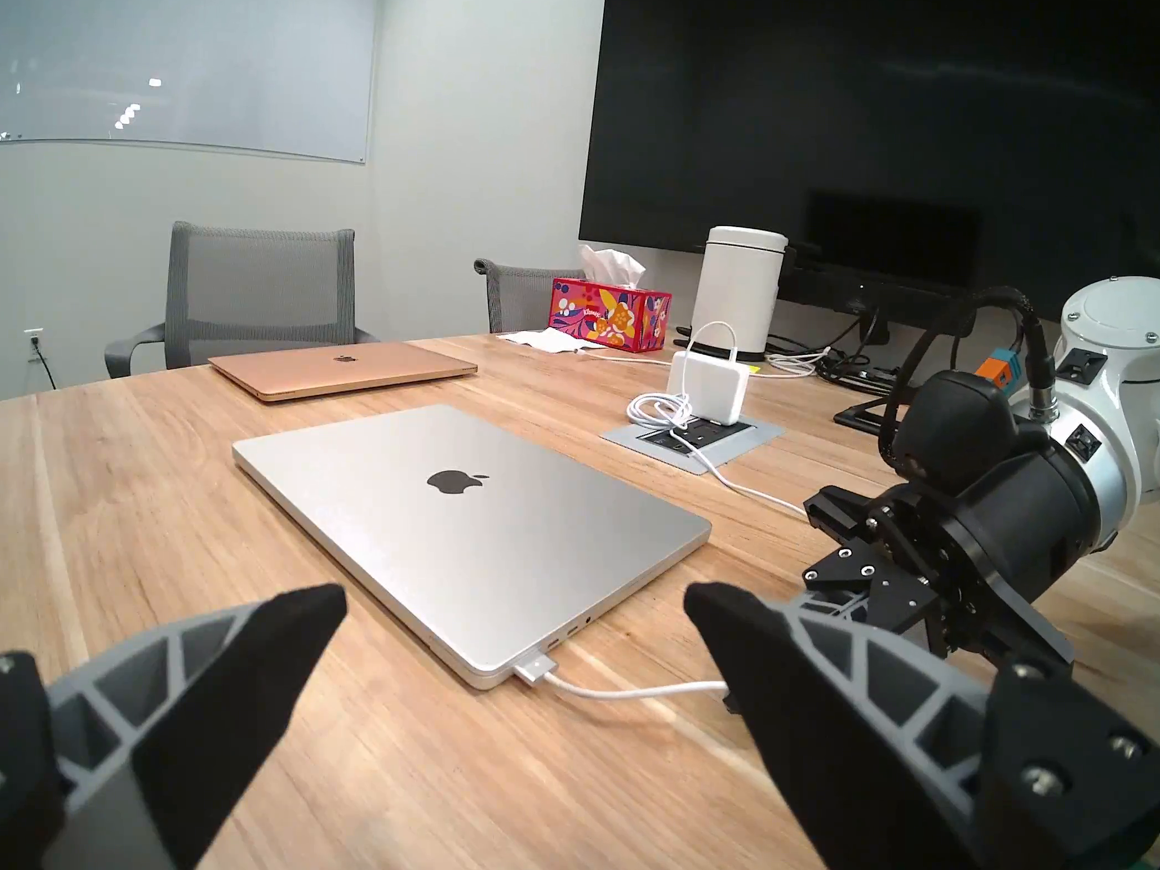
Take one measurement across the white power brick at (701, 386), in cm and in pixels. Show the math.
Real span ≈ 9.6 cm
Endpoints: (668, 378), (743, 396)
Span in the image = √((743 - 668)² + (396 - 378)²) = 77 px
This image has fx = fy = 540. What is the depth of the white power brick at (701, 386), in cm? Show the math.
Distance from the camera = focal length × real span / span in the image = 540 × 9.6 / 77 = 67.3 cm
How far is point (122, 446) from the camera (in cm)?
43.5
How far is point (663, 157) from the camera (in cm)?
128.3
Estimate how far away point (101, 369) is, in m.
1.918
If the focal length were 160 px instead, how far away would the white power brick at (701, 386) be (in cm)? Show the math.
Distance from the camera = focal length × real span / span in the image = 160 × 9.6 / 77 = 19.9 cm
